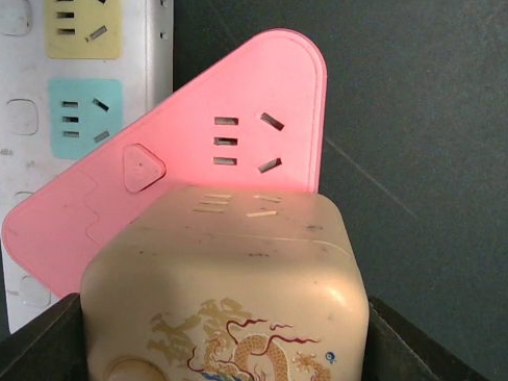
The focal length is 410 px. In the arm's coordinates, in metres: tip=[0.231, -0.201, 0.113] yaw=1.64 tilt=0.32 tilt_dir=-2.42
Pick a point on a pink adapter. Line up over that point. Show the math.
Pink adapter: pixel (229, 122)
Going straight down, the gripper lands at: (222, 317)
Error right in the picture ≈ -0.006 m
Error up in the picture ≈ 0.043 m
Picture right, in the arm's axes = (cos(yaw), sin(yaw)) = (cos(1.64), sin(1.64)) = (-0.069, 0.998)
Picture up, in the arm's axes = (-sin(yaw), cos(yaw)) = (-0.998, -0.069)
Move = error right × picture right + error up × picture up = -0.006 × (-0.069, 0.998) + 0.043 × (-0.998, -0.069) = (-0.042, -0.009) m
Target = tip + move = (0.231, -0.201) + (-0.042, -0.009) = (0.189, -0.210) m
Distance to move = √((-0.042)² + (-0.009)²) = 0.043 m
Lined up already (within 0.02 m)? 0.043 ≥ 0.02, so no
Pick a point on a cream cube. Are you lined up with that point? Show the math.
Cream cube: pixel (224, 288)
Going straight down, the gripper lands at: (222, 317)
Error right in the picture ≈ 0.004 m
Error up in the picture ≈ 0.016 m
Picture right, in the arm's axes = (cos(yaw), sin(yaw)) = (cos(1.64), sin(1.64)) = (-0.069, 0.998)
Picture up, in the arm's axes = (-sin(yaw), cos(yaw)) = (-0.998, -0.069)
Move = error right × picture right + error up × picture up = 0.004 × (-0.069, 0.998) + 0.016 × (-0.998, -0.069) = (-0.016, 0.003) m
Target = tip + move = (0.231, -0.201) + (-0.016, 0.003) = (0.215, -0.198) m
Distance to move = √((-0.016)² + 0.003²) = 0.016 m
Lined up (within 0.02 m)? 0.016 < 0.02, so yes
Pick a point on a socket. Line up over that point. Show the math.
Socket: pixel (0, 70)
Going straight down, the gripper lands at: (222, 317)
Error right in the picture ≈ -0.111 m
Error up in the picture ≈ 0.062 m
Picture right, in the arm's axes = (cos(yaw), sin(yaw)) = (cos(1.64), sin(1.64)) = (-0.069, 0.998)
Picture up, in the arm's axes = (-sin(yaw), cos(yaw)) = (-0.998, -0.069)
Move = error right × picture right + error up × picture up = -0.111 × (-0.069, 0.998) + 0.062 × (-0.998, -0.069) = (-0.054, -0.115) m
Target = tip + move = (0.231, -0.201) + (-0.054, -0.115) = (0.177, -0.316) m
Distance to move = √((-0.054)² + (-0.115)²) = 0.127 m
Lined up already (within 0.02 m)? 0.127 ≥ 0.02, so no
